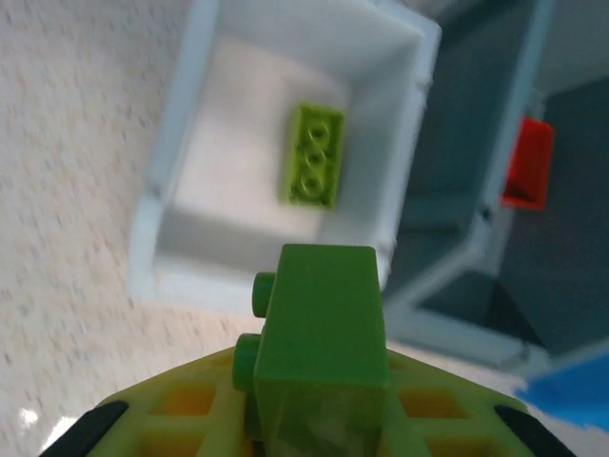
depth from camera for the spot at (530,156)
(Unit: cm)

I'd estimate 29.2 centimetres.

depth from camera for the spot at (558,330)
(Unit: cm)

I'd estimate 24.8 centimetres.

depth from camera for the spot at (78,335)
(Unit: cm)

I'd estimate 21.1 centimetres.

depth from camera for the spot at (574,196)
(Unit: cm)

I'd estimate 26.9 centimetres.

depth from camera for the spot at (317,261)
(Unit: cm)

I'd estimate 8.1 centimetres.

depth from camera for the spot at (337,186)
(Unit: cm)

I'd estimate 23.3 centimetres.

